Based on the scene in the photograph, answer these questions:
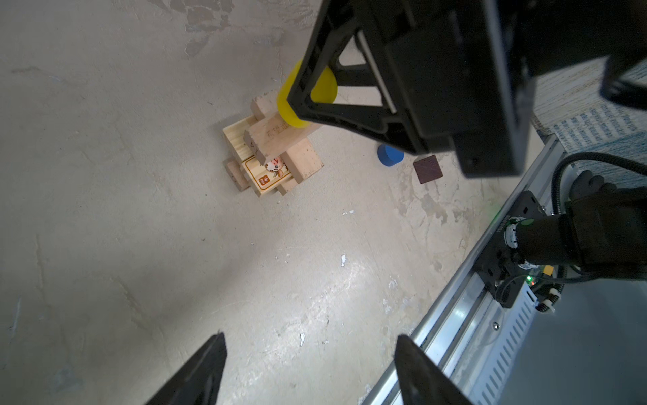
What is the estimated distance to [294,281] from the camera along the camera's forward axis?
0.220m

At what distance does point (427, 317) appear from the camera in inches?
10.46

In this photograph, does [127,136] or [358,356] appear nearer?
[127,136]

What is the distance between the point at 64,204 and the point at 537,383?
55.5 centimetres

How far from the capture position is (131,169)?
19.3 centimetres

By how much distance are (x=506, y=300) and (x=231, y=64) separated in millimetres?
442

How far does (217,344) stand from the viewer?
0.273ft

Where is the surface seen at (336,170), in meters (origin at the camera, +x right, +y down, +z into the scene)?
(0.030, -0.027, 0.266)

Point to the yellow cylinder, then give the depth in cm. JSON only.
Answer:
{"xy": [324, 89], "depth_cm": 13.7}

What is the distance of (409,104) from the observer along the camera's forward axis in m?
0.060

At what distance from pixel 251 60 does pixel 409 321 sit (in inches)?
12.97

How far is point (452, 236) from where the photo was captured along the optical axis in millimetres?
309

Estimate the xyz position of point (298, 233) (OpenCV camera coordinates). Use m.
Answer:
(-0.013, 0.037, 0.233)

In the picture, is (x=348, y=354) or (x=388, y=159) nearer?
(x=348, y=354)

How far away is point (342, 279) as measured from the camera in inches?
9.37

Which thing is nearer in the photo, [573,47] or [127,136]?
[573,47]

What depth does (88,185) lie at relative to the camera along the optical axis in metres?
0.180

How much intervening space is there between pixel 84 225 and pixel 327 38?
0.215m
